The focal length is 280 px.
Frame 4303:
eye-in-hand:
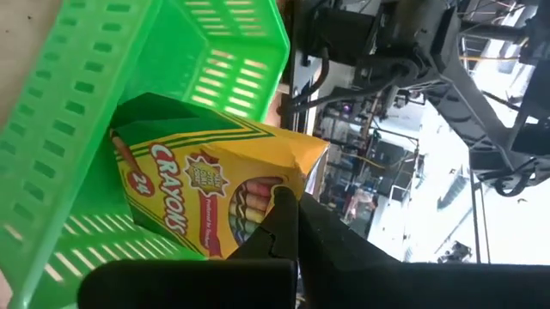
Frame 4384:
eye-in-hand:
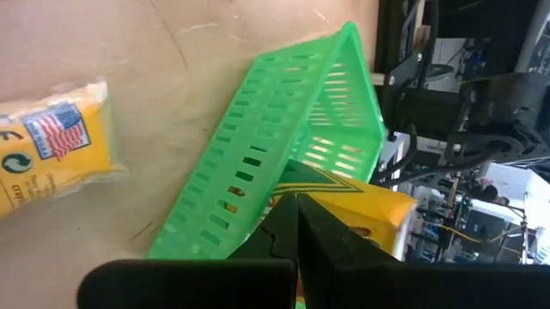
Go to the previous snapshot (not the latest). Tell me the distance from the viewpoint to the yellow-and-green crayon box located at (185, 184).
11.4 cm
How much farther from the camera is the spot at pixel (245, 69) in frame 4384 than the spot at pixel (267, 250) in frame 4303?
9.4 cm
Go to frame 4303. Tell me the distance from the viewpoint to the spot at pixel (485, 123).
33.0 cm
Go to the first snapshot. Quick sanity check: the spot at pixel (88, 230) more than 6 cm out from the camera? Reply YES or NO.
YES
